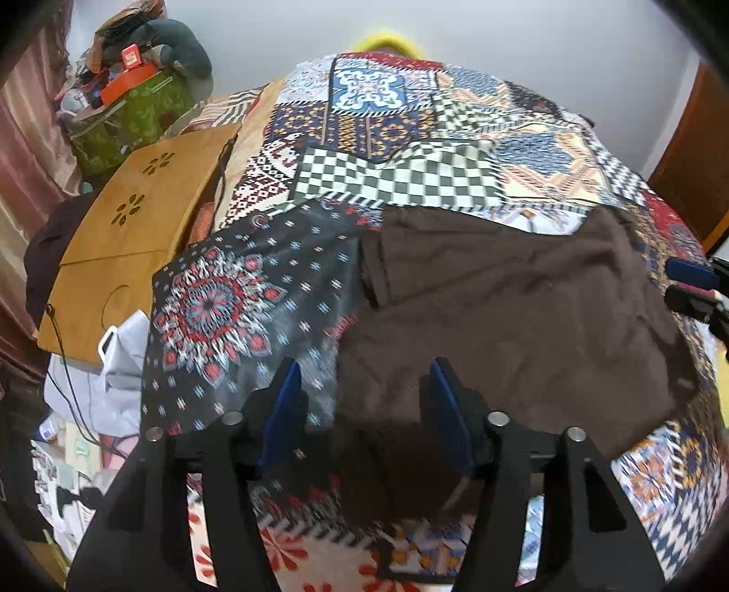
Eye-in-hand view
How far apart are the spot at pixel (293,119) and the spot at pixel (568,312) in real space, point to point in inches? 17.1
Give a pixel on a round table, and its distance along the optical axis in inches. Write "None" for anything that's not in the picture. None
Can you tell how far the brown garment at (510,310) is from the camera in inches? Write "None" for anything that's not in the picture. 5.5
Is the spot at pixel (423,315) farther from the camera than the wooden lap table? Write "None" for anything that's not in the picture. no
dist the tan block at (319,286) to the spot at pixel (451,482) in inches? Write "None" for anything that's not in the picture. None
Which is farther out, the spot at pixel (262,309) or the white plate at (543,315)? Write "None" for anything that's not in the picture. None
